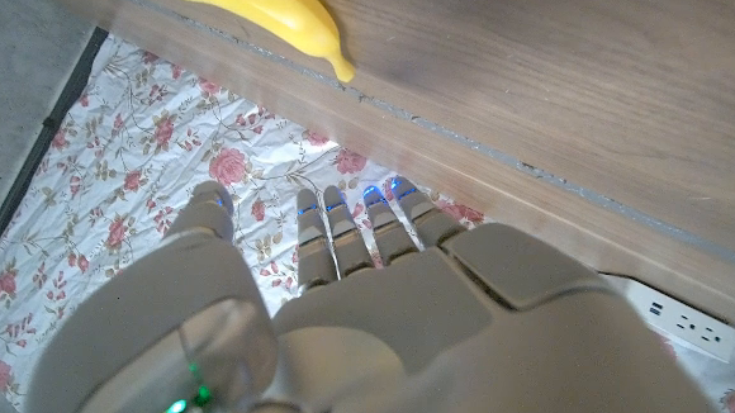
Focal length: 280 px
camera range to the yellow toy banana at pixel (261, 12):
18 centimeters.
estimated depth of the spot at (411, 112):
28 centimeters.
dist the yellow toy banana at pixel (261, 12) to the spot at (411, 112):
15 centimeters.
